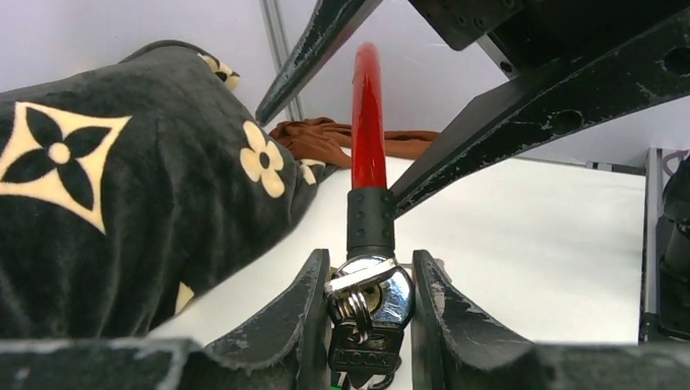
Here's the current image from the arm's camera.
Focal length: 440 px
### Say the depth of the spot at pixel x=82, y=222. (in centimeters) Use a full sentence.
The spot at pixel x=82, y=222 appears at a camera distance of 45.1 centimeters.

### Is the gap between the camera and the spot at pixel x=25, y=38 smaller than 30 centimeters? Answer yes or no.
No

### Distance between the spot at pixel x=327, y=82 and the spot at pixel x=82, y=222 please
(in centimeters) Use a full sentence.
The actual distance between the spot at pixel x=327, y=82 and the spot at pixel x=82, y=222 is close to 62.2 centimeters.

